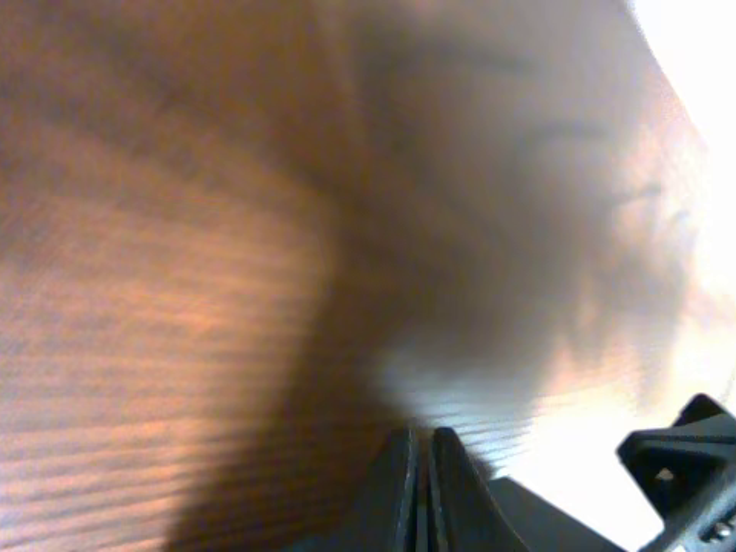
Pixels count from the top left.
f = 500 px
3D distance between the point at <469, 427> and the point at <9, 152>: 224 millimeters.
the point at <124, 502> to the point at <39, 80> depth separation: 36 millimeters.
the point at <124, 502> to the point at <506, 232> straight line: 181 millimeters.
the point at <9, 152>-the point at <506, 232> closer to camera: The point at <9, 152>.
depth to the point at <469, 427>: 259 millimeters.
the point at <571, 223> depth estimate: 275 millimeters.
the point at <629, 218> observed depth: 333 millimeters.
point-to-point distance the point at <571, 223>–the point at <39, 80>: 248 millimeters.
